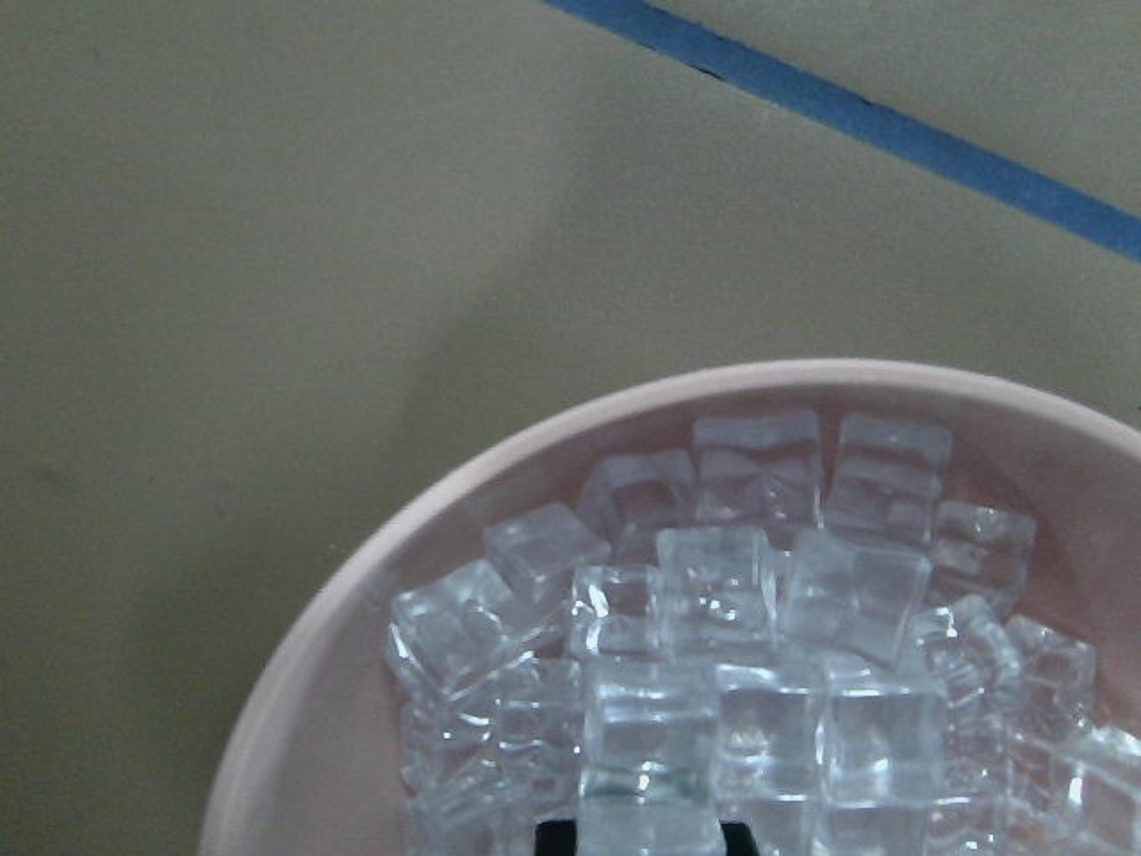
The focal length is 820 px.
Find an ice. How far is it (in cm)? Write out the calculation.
Position in the image: (635, 494)
Endpoints: (635, 455), (635, 560)
Apparent span = 560 − 455 = 105 px
Actual span ≈ 2.3 cm
Depth = focal length × actual span ÷ apparent span = 820 × 2.3 ÷ 105 = 18.0 cm
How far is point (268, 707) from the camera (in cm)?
12.9
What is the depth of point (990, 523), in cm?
17.3
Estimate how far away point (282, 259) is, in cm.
21.9
